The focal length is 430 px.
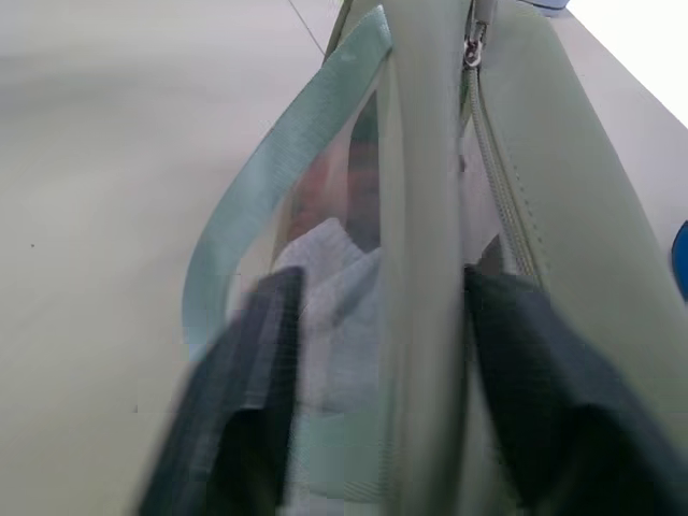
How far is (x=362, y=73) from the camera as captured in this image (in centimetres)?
12.7

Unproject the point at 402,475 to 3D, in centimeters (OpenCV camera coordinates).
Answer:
(1.1, 3.9, 7.6)

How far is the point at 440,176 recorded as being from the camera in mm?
96

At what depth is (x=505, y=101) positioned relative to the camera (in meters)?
0.12

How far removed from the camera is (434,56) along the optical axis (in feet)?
0.38

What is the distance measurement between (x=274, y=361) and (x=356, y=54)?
3.92 inches

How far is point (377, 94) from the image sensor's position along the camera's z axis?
0.369 ft

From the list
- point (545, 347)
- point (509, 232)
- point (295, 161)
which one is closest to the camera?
point (545, 347)

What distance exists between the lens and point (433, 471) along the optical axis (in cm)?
7.6

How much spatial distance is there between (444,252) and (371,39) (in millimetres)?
70

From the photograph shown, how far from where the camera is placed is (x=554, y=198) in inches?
4.06

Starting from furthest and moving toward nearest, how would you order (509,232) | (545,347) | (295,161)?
(295,161)
(509,232)
(545,347)

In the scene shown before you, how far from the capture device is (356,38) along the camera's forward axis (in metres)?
0.12

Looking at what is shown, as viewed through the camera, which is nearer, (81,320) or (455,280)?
(455,280)

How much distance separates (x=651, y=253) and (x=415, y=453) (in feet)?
0.24

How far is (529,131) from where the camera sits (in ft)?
0.37

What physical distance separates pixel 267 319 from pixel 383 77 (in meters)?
0.07

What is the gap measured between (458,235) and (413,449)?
0.04 meters

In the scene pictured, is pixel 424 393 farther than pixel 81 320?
No

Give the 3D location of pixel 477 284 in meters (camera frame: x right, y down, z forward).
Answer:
(0.028, 0.005, 0.084)

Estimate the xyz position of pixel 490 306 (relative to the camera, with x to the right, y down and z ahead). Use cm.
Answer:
(2.8, 0.9, 7.8)

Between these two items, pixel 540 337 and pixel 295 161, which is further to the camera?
pixel 295 161
